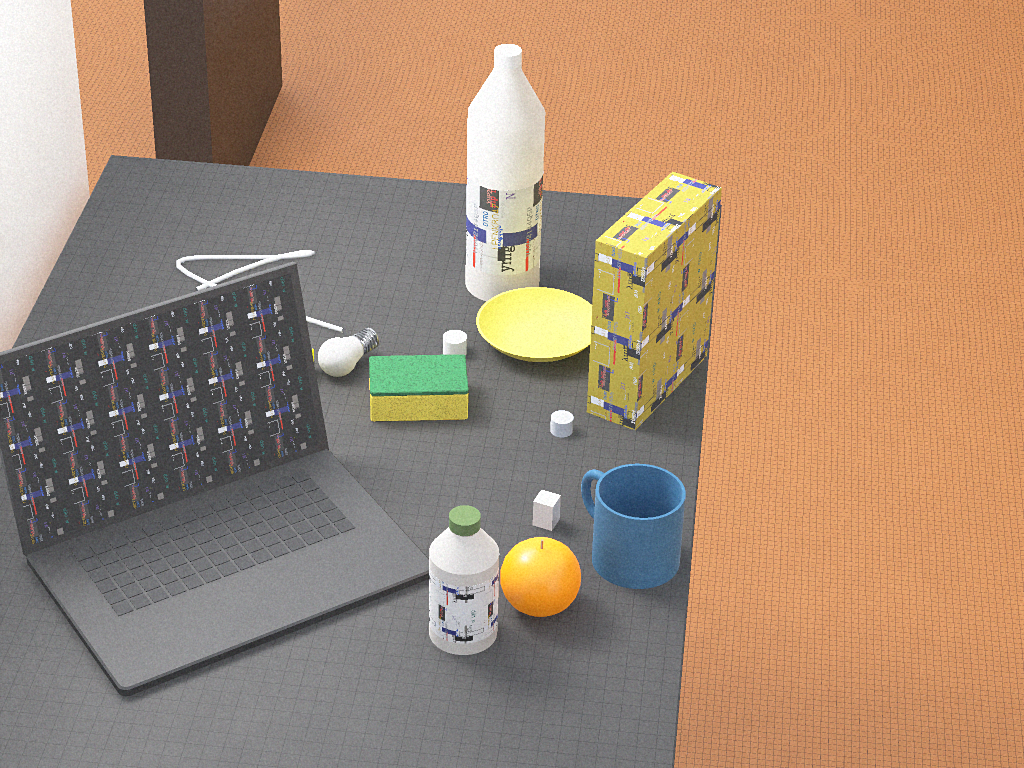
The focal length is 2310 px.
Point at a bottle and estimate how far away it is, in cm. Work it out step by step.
Location: (504, 180)
Edges: (467, 172), (542, 173)
Span in pixels = √((542 − 467)² + (173 − 172)²) = 75 px
Actual span ≈ 8.6 cm
Distance = focal length × actual span / span in pixels = 2310 × 8.6 / 75 = 264.9 cm
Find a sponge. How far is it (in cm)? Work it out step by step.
Location: (418, 387)
Edges: (370, 388), (467, 386)
Span in pixels = √((467 − 370)² + (388 − 386)²) = 97 px
Actual span ≈ 10.5 cm
Distance = focal length × actual span / span in pixels = 2310 × 10.5 / 97 = 250.1 cm
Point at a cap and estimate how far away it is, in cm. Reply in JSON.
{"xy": [454, 342], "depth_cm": 261.1}
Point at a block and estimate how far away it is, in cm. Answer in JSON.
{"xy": [546, 510], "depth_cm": 236.7}
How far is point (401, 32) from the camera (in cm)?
512.7
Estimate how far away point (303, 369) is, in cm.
242.2
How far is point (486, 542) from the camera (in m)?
2.177
